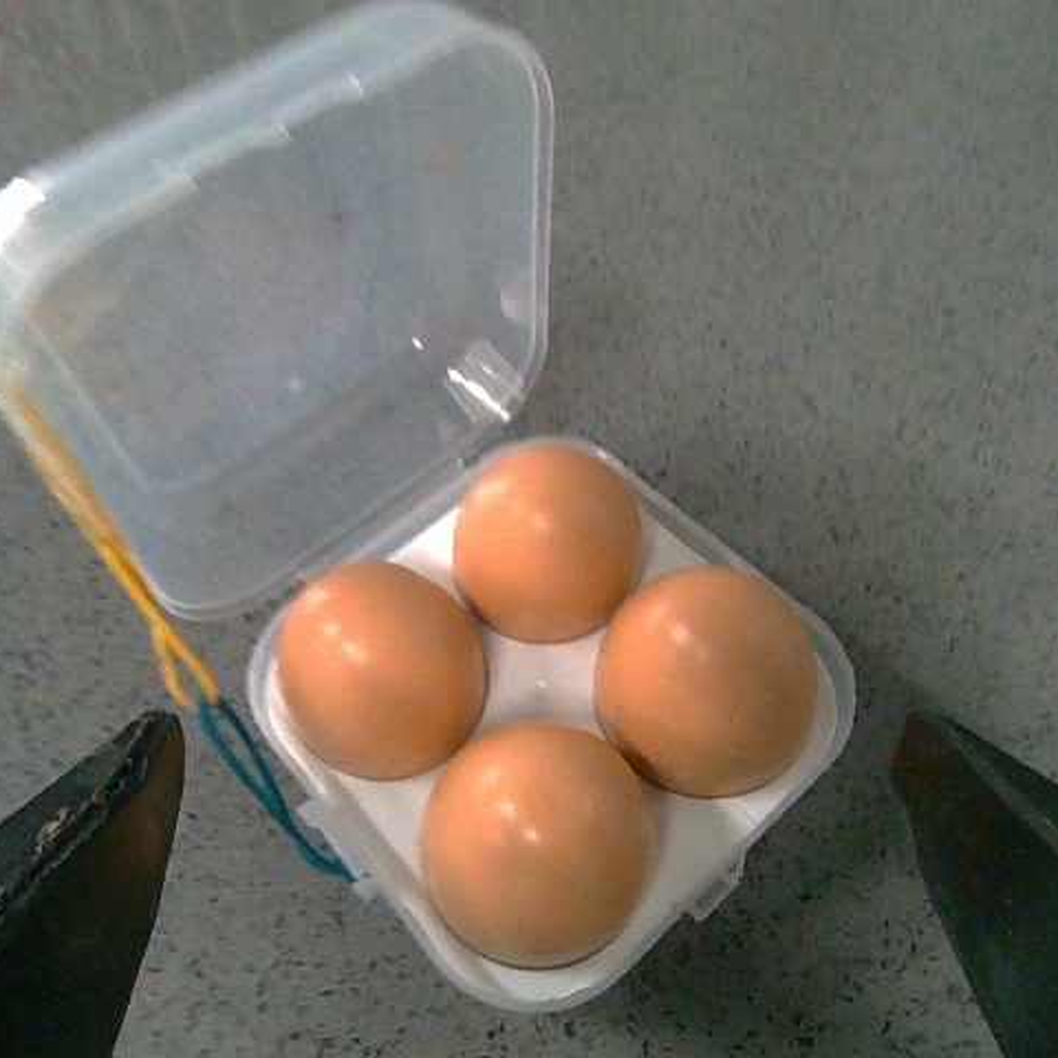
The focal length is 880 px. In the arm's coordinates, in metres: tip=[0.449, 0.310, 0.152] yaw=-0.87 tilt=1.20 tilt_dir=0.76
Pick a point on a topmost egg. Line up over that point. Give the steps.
Topmost egg: pixel (547, 541)
Going straight down, the gripper lands at: (537, 877)
Error right in the picture ~ 0.005 m
Error up in the picture ~ 0.064 m
Picture right, in the arm's axes = (cos(yaw), sin(yaw)) = (cos(-0.87), sin(-0.87)) = (0.645, -0.764)
Picture up, in the arm's axes = (-sin(yaw), cos(yaw)) = (0.764, 0.645)
Move = error right * picture right + error up * picture up = 0.005 * (0.645, -0.764) + 0.064 * (0.764, 0.645) = (0.052, 0.037) m
New position = tip + move = (0.449, 0.310) + (0.052, 0.037) = (0.501, 0.347) m
Length of the move = sqrt(0.052**2 + 0.037**2) = 0.064 m
Lined up already (within 0.02 m)? 0.064 >= 0.02, so no
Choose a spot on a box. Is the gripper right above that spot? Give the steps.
Box: pixel (179, 252)
Going straight down, the gripper lands at: (537, 877)
Error right in the picture ~ -0.054 m
Error up in the picture ~ 0.088 m
Picture right, in the arm's axes = (cos(yaw), sin(yaw)) = (cos(-0.87), sin(-0.87)) = (0.645, -0.764)
Picture up, in the arm's axes = (-sin(yaw), cos(yaw)) = (0.764, 0.645)
Move = error right * picture right + error up * picture up = -0.054 * (0.645, -0.764) + 0.088 * (0.764, 0.645) = (0.032, 0.098) m
New position = tip + move = (0.449, 0.310) + (0.032, 0.098) = (0.481, 0.408) m
Length of the move = sqrt(0.032**2 + 0.098**2) = 0.103 m
Lined up (within 0.02 m)? 0.103 >= 0.02, so no
